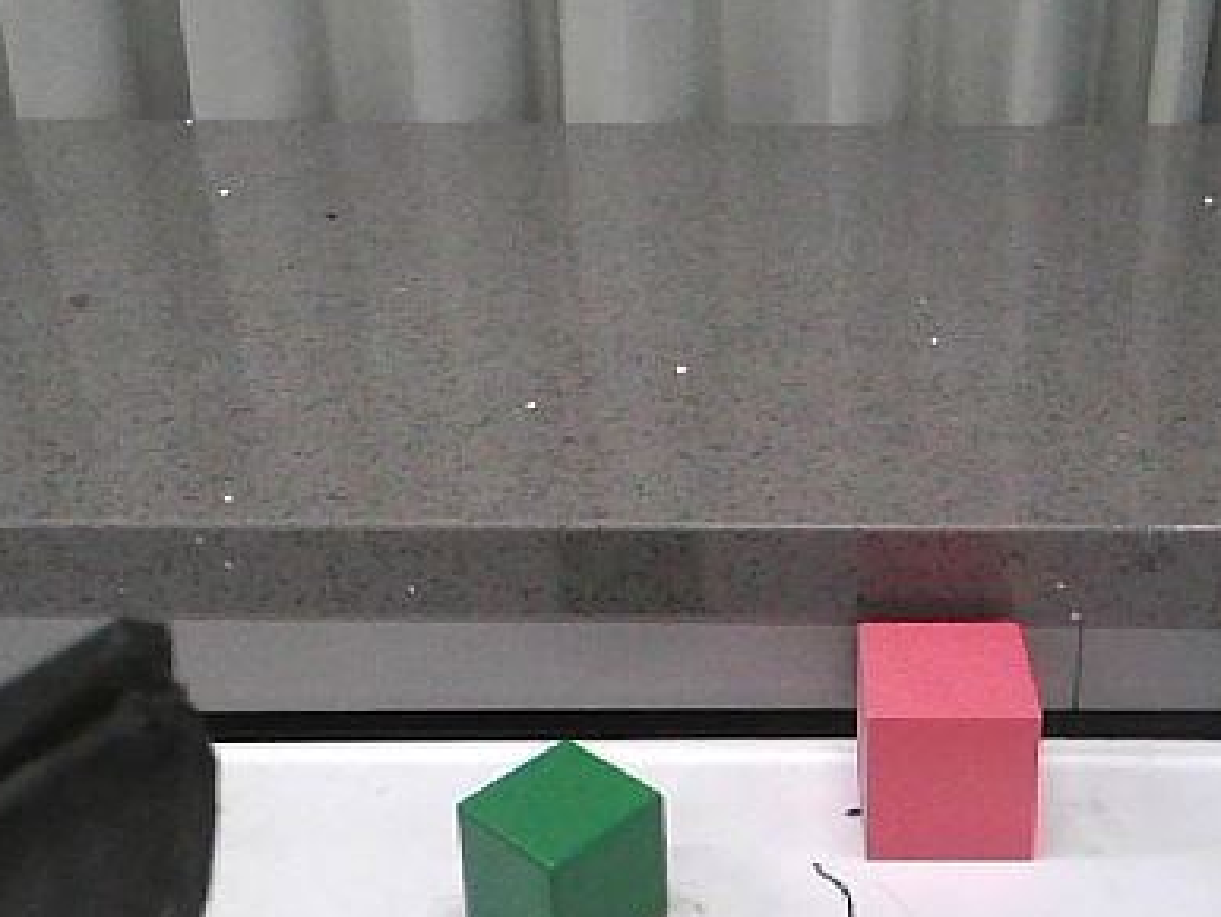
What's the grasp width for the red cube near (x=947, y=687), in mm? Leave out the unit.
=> 60
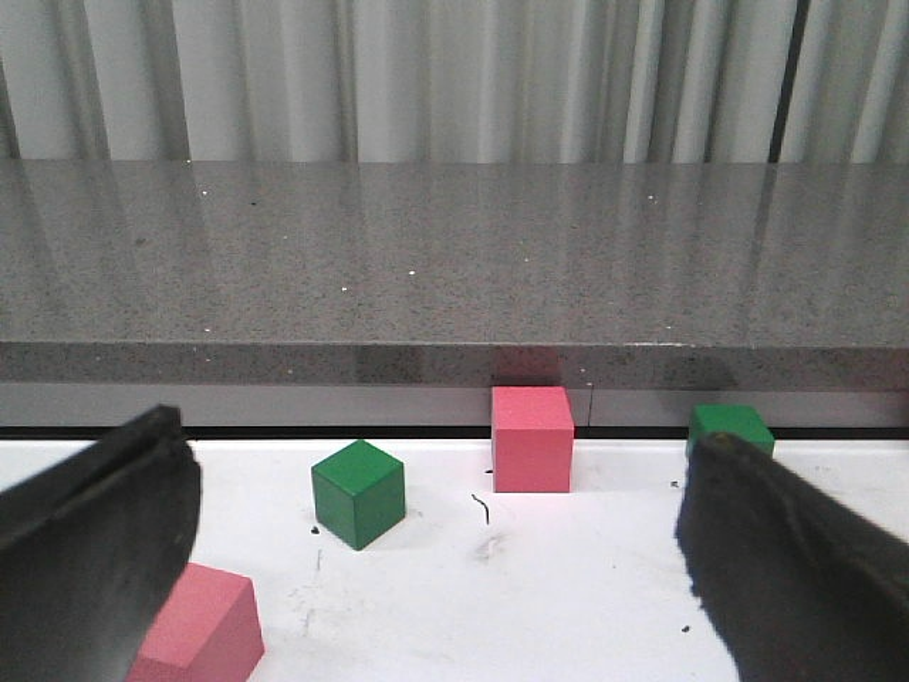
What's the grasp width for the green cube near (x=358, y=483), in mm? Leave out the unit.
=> 74
